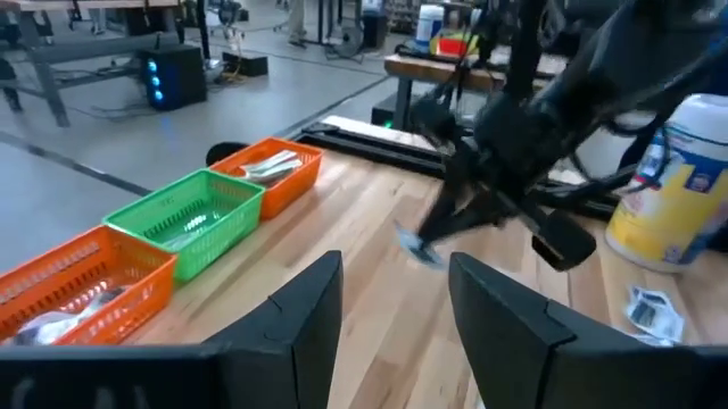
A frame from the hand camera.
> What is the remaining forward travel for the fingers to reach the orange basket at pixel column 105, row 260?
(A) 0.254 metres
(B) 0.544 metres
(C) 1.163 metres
(A)
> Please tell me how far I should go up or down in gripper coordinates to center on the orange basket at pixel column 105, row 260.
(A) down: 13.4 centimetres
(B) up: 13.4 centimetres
(A)
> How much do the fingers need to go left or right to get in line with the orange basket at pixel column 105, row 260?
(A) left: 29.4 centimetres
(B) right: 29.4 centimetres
(A)
